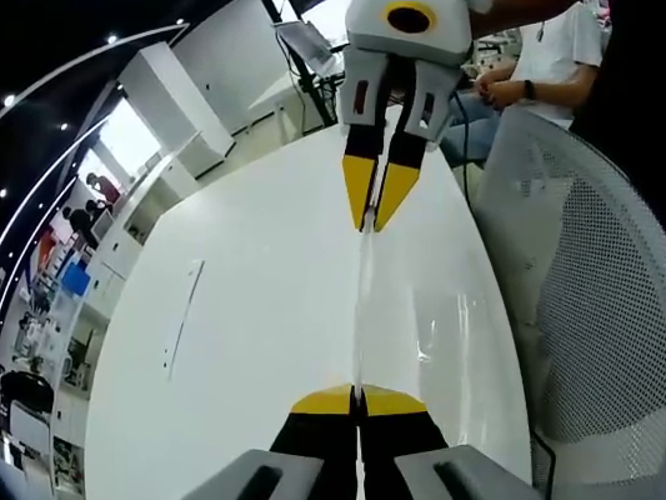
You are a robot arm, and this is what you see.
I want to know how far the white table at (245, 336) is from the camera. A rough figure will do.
Along the camera's viewing axis, the white table at (245, 336) is 40 cm out.

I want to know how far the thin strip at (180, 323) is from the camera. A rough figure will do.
Along the camera's viewing axis, the thin strip at (180, 323) is 50 cm out.

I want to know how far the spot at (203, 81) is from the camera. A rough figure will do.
Along the camera's viewing axis, the spot at (203, 81) is 389 cm out.

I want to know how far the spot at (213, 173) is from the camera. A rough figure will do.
Along the camera's viewing axis, the spot at (213, 173) is 386 cm out.

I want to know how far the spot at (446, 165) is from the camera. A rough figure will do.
Along the camera's viewing axis, the spot at (446, 165) is 44 cm out.

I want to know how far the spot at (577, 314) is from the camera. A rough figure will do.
Along the camera's viewing axis, the spot at (577, 314) is 16 cm out.

